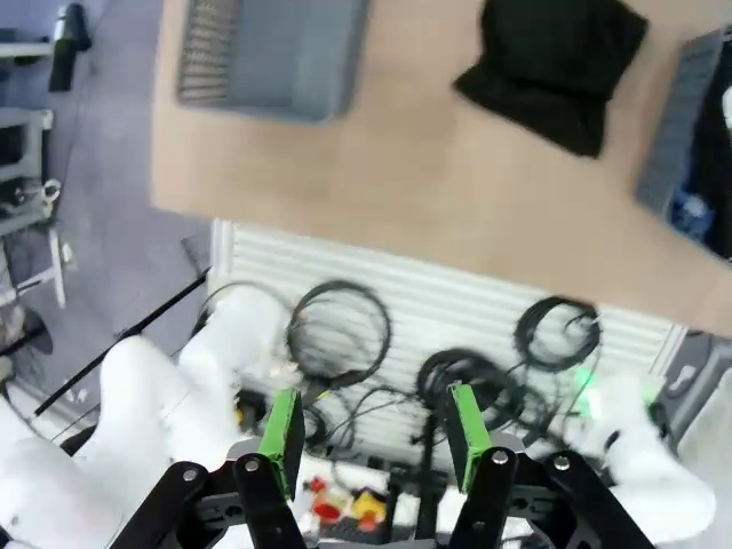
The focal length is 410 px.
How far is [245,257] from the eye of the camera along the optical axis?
0.840m

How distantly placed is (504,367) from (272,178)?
1.944 feet

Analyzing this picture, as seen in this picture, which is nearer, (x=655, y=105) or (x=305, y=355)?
(x=655, y=105)

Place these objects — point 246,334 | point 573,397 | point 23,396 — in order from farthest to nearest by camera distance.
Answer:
point 23,396
point 573,397
point 246,334

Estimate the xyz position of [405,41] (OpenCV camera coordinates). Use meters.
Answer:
(0.057, -0.321, 0.502)

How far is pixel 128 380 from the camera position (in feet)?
1.694

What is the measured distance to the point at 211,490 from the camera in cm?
9.6

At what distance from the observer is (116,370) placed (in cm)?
51.9

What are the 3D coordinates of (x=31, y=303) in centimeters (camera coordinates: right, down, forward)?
(-223.2, 18.3, 213.6)

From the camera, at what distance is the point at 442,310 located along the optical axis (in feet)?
2.619

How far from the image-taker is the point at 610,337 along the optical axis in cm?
74.7

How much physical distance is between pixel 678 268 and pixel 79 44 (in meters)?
2.312

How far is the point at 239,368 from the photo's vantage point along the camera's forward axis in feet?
2.315

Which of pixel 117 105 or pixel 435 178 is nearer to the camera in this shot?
pixel 435 178

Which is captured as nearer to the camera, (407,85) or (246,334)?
(407,85)

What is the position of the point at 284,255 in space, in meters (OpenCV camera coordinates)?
(-0.159, -0.042, 0.820)

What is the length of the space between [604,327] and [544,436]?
0.283 m

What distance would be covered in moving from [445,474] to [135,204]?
1688 millimetres

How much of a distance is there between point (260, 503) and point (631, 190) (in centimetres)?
62.1

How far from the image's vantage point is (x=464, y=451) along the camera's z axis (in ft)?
0.367

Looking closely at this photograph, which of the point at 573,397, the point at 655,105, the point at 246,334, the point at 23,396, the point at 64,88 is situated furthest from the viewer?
the point at 23,396

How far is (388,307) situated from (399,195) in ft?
0.955

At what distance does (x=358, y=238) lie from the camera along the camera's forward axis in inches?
24.63
